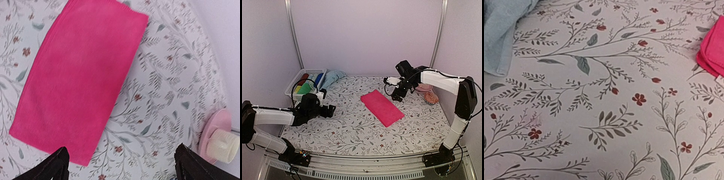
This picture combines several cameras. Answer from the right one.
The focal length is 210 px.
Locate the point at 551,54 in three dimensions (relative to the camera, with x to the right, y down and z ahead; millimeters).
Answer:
(-77, -52, 297)

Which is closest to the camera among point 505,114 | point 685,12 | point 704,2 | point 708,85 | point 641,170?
point 641,170

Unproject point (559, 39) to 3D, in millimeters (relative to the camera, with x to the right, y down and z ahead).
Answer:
(-70, -80, 319)

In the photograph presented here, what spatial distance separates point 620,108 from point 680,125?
72mm

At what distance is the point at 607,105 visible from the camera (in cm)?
24.2

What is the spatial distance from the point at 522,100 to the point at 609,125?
112mm

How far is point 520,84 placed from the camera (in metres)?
0.263

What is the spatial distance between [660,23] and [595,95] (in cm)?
18.8

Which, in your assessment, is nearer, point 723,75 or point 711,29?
point 723,75

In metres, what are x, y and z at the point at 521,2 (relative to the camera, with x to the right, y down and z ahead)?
(-0.136, -0.143, 0.306)

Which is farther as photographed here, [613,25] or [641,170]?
[613,25]

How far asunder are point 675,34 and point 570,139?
0.238 metres

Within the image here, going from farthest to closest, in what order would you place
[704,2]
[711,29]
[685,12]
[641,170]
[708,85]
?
[704,2], [685,12], [711,29], [708,85], [641,170]

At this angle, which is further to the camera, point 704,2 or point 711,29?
point 704,2

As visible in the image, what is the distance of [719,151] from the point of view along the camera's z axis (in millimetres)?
204

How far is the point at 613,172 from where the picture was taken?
19.5 centimetres

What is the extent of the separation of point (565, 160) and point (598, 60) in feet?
0.474

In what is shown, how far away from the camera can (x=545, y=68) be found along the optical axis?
281mm

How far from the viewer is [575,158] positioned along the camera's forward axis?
0.669 feet

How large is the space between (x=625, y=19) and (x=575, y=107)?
194 millimetres

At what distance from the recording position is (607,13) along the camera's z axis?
0.361 m

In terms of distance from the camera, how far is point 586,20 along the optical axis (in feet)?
1.143

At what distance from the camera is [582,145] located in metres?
0.213
